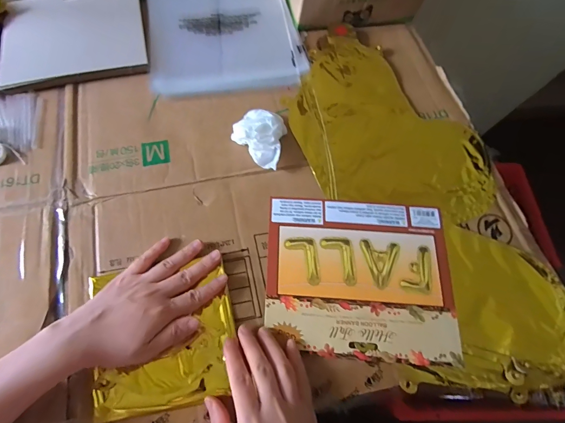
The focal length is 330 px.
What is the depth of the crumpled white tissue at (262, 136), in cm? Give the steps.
Edges: (274, 113), (260, 167)
Actual size ≈ 6.7 cm
Size in the image = sqrt((274 - 260)^2 + (167 - 113)^2) = 56 px
Depth = focal length * actual size / size in the image = 330 * 6.7 / 56 = 39.5 cm
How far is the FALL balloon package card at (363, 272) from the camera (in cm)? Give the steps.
Edges: (266, 282), (450, 282)
Actual size ≈ 19.6 cm
Size in the image = 450 - 266 = 184 px
Depth = focal length * actual size / size in the image = 330 * 19.6 / 184 = 35.2 cm
